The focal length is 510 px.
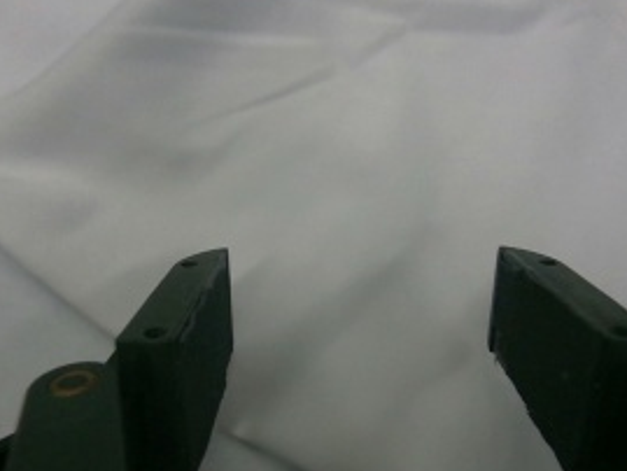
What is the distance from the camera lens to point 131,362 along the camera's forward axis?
0.222 ft

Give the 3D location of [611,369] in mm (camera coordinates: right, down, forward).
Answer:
(40, 18, 66)

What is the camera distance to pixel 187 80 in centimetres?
13.0

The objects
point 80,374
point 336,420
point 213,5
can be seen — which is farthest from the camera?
point 213,5

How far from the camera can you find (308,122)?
130 mm

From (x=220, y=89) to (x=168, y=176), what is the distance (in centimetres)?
2.6

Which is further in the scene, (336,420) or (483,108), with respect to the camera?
(483,108)

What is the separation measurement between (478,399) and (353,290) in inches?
1.57

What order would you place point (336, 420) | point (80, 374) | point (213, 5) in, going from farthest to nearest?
point (213, 5) > point (336, 420) > point (80, 374)

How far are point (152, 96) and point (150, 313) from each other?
0.072 meters

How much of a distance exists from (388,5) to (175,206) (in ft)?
0.262

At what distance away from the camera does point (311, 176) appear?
12.7 cm

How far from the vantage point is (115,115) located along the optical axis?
12.6cm

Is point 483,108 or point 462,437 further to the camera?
point 483,108

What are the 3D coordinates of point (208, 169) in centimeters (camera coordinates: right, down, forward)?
(-2.6, -1.6, 12.6)

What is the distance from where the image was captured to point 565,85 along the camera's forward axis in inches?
5.53

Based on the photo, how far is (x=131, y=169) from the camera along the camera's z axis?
0.124 meters

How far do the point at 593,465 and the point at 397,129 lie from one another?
0.291ft

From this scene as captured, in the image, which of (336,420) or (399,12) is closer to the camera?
(336,420)

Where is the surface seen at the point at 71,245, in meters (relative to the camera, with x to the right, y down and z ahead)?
(-0.056, 0.002, 0.118)

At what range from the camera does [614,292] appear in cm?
11.8

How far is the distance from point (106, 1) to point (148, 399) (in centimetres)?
11.0

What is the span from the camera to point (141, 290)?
11.7 cm
